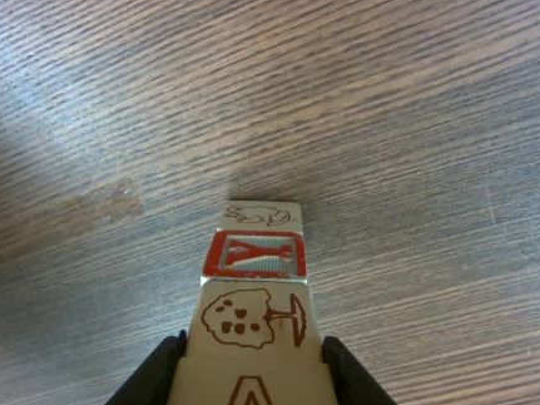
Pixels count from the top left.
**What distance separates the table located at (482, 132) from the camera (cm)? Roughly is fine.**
~16 cm.

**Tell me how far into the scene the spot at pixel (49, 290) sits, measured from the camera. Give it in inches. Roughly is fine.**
~7 in.

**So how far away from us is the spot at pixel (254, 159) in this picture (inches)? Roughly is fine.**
~6 in.

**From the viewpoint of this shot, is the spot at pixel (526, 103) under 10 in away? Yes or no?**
Yes.

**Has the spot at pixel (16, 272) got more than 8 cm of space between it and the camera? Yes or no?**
Yes.

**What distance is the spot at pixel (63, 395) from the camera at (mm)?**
~212 mm.

